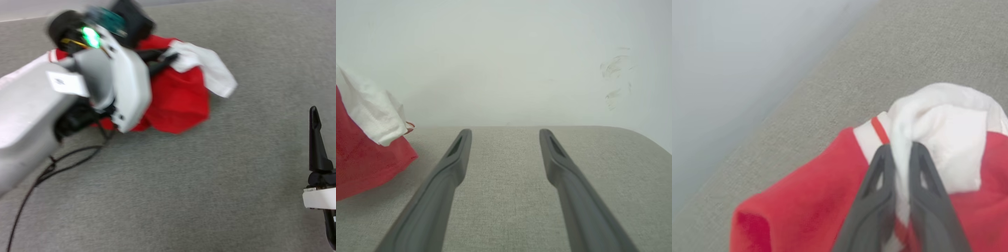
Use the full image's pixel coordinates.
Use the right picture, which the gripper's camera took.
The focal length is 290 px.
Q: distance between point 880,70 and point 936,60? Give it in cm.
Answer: They're about 7.3 centimetres apart.
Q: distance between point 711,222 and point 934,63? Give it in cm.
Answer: They're about 29.6 centimetres apart.
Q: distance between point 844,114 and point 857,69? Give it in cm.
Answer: They're about 7.7 centimetres apart.
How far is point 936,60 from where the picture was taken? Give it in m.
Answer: About 0.360 metres.
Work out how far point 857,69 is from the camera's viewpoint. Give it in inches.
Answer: Estimated at 15.2 inches.
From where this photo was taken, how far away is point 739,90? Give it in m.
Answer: Point 739,90 sits about 0.512 metres away.
